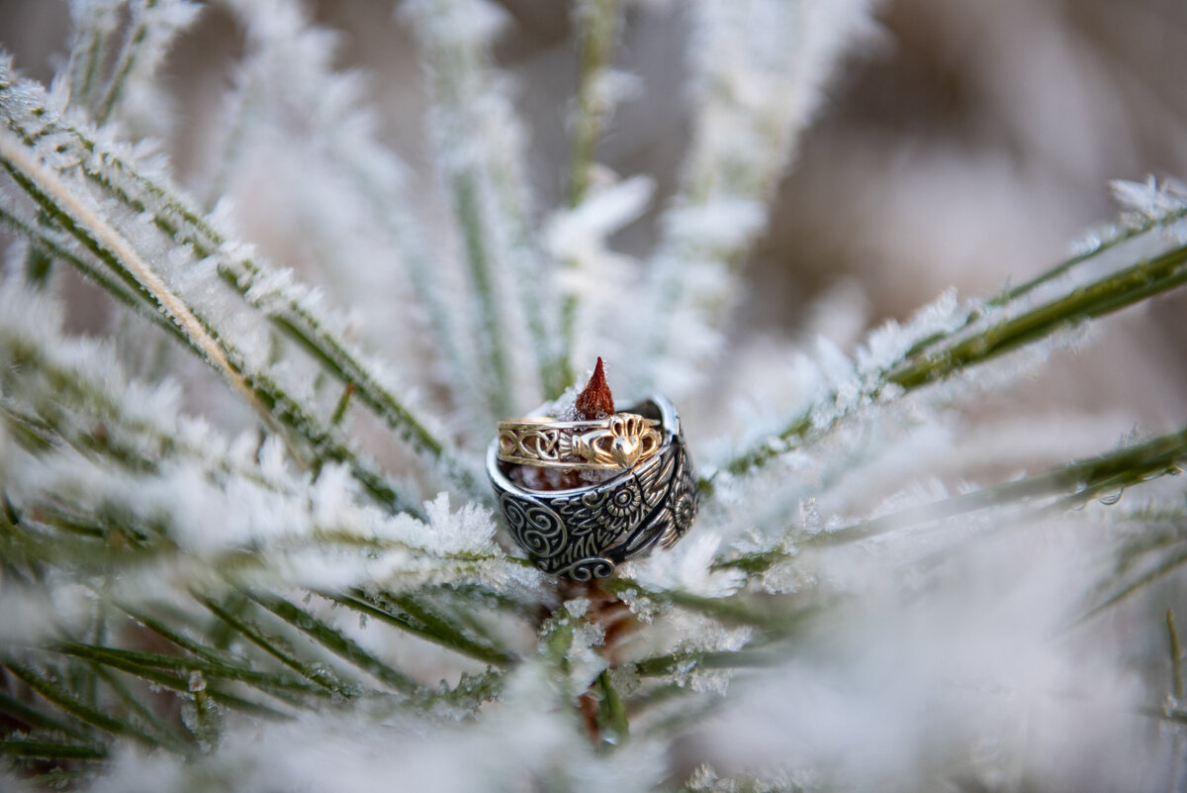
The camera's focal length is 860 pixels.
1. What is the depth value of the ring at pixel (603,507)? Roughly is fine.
9 cm
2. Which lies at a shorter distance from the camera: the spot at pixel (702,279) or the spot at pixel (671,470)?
the spot at pixel (671,470)
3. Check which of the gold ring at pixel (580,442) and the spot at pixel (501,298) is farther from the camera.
the spot at pixel (501,298)
